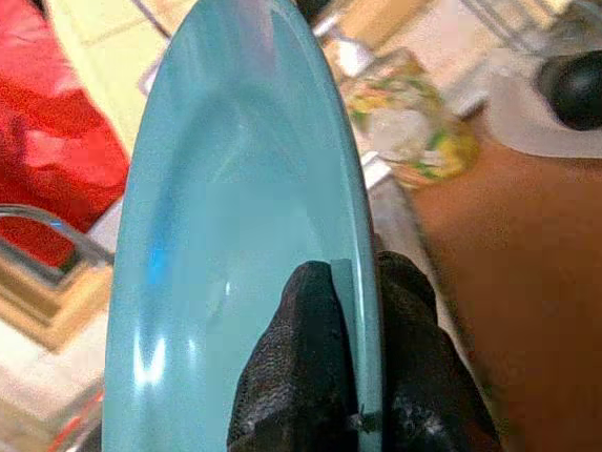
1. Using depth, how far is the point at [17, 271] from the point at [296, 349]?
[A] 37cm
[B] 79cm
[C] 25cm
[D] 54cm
[B] 79cm
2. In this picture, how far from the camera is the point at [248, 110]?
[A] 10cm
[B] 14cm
[B] 14cm
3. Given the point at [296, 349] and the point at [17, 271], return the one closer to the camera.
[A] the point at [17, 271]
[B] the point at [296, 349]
[B] the point at [296, 349]
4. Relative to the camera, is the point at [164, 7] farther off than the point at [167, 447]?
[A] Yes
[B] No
[A] Yes
